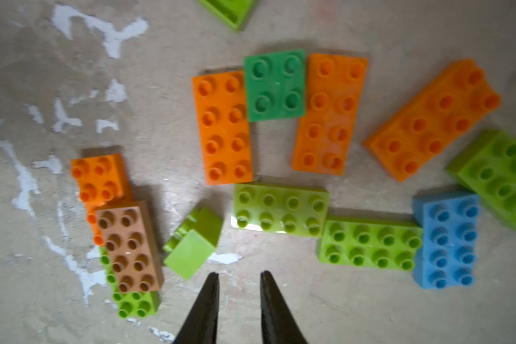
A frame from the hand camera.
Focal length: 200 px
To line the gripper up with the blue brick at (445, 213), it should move 13.2 centimetres right and 1.0 centimetres up.
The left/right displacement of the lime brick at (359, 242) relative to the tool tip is 8.1 centimetres right.
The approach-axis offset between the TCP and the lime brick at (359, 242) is 3.5 centimetres.
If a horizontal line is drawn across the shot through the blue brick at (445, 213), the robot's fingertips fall below it.
